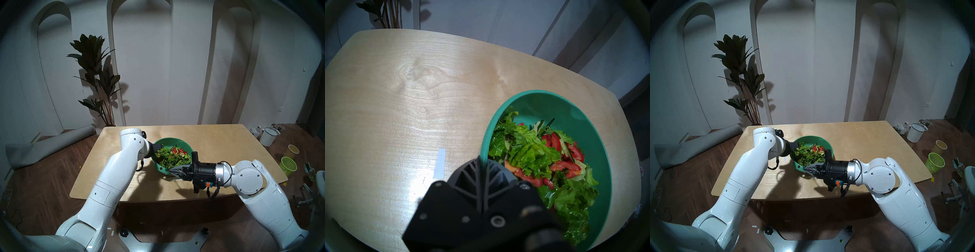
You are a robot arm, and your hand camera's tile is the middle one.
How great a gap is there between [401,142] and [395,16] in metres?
1.37

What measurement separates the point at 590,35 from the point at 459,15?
158.9 cm

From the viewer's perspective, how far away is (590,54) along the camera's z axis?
1306 millimetres

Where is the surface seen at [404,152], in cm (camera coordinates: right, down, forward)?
(-11.9, 4.1, 17.2)

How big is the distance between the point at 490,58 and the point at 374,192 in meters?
0.38

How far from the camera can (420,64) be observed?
0.827 ft

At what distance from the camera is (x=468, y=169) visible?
100 millimetres

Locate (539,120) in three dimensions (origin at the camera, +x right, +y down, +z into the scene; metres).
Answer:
(0.097, -0.008, 0.212)

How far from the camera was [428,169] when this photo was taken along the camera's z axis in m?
0.17

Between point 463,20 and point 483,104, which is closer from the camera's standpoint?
point 483,104

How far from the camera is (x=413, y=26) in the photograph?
101.2cm

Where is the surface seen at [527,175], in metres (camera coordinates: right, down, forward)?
(0.048, 0.057, 0.134)

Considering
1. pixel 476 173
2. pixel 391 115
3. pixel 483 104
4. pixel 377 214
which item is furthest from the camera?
pixel 483 104

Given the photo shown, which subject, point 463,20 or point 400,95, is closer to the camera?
point 400,95

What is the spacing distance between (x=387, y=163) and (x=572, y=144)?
281mm

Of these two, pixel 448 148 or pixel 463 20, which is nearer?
pixel 448 148

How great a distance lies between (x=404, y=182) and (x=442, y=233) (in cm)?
14.7

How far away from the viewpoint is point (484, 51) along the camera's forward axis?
334 mm

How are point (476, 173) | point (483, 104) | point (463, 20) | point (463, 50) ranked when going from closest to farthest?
point (476, 173) < point (483, 104) < point (463, 50) < point (463, 20)

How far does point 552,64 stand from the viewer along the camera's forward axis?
41.7 centimetres

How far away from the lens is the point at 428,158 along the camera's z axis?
178mm

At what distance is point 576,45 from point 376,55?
2013 mm

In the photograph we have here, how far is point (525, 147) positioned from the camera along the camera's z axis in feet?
0.46
